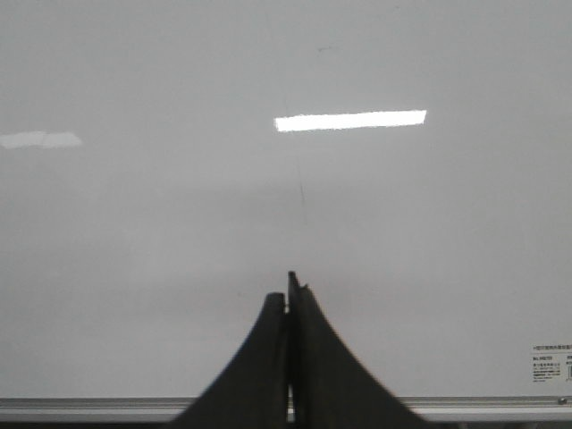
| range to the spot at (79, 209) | 36 cm |
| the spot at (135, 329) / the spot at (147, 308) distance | 2 cm |
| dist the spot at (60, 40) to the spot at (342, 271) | 28 cm |
